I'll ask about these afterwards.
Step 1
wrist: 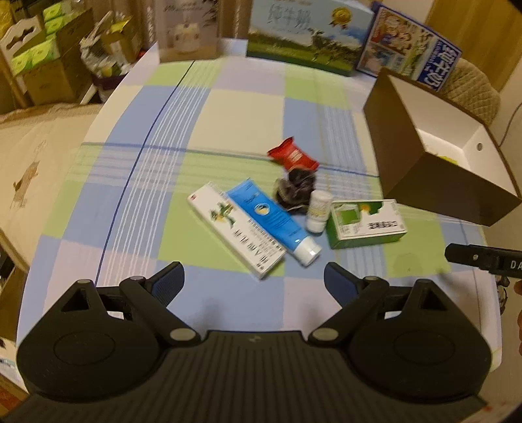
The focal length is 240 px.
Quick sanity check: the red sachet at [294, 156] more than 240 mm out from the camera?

yep

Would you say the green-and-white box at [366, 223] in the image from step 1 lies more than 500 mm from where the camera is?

nope

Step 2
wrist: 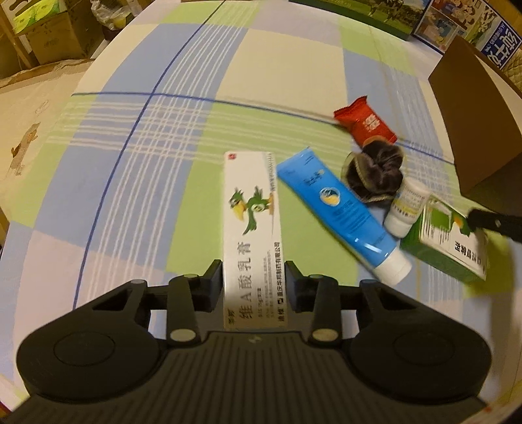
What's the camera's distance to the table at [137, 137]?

about 207 mm

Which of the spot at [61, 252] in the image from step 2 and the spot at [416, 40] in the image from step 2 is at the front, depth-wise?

the spot at [61, 252] in the image from step 2

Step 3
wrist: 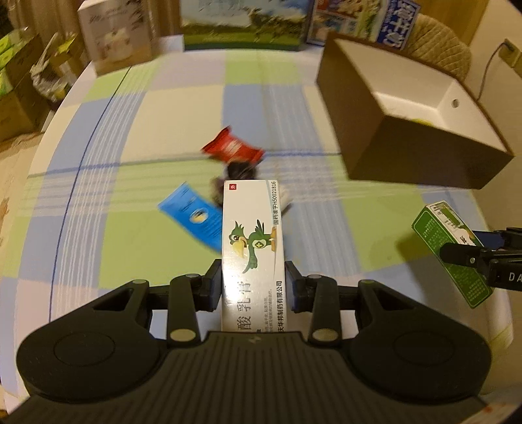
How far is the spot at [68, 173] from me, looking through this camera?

about 284 mm

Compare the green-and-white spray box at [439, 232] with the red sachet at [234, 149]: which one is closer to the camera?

the green-and-white spray box

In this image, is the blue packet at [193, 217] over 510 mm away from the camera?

nope

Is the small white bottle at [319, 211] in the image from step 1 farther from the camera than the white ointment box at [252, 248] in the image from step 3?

yep

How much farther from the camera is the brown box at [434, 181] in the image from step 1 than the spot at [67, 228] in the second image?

123 mm

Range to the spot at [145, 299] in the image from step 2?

about 83 mm

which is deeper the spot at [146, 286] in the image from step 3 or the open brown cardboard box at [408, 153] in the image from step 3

the open brown cardboard box at [408, 153] in the image from step 3

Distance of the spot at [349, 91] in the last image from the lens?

about 285 mm

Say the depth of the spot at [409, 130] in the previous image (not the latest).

about 250 mm

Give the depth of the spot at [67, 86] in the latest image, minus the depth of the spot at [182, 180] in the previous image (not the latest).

480 mm

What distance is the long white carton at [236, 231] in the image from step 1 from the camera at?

about 265 mm

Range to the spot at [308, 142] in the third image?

about 343 mm

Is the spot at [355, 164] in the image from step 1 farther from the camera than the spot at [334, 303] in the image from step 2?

yep

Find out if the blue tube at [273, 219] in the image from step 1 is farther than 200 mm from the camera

yep

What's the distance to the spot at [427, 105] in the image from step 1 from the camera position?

about 408 mm

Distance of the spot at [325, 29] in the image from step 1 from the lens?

about 432 mm

